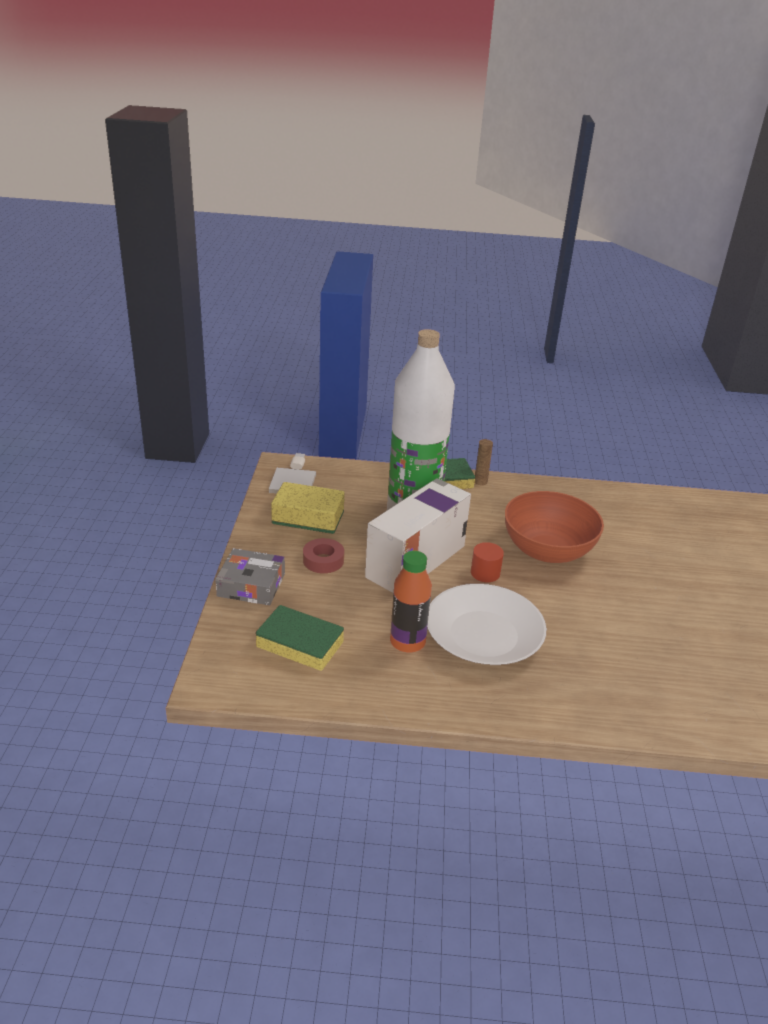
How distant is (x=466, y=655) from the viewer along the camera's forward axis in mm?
1142

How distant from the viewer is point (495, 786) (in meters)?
2.021

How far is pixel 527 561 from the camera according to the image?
1337 mm

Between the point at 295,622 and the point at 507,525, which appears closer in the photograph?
the point at 295,622

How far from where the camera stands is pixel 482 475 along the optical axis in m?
1.497

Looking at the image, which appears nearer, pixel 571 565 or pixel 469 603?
pixel 469 603

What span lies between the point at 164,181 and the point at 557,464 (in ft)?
5.379

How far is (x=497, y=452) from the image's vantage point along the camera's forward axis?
327.9cm

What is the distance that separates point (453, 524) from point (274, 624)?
314mm

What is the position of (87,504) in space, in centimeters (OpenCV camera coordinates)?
(-96.4, -2.4, 286.5)

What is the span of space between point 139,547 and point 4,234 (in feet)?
10.573

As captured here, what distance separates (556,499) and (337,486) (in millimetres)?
363

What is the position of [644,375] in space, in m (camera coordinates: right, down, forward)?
(1.155, -0.605, 3.906)

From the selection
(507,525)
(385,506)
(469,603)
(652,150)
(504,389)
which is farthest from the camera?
(652,150)

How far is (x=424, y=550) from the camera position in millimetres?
1259

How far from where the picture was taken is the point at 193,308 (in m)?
2.906

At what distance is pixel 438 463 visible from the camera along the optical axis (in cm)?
133.4

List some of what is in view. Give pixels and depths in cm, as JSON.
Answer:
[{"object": "cylinder", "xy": [483, 461], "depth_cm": 148.2}]
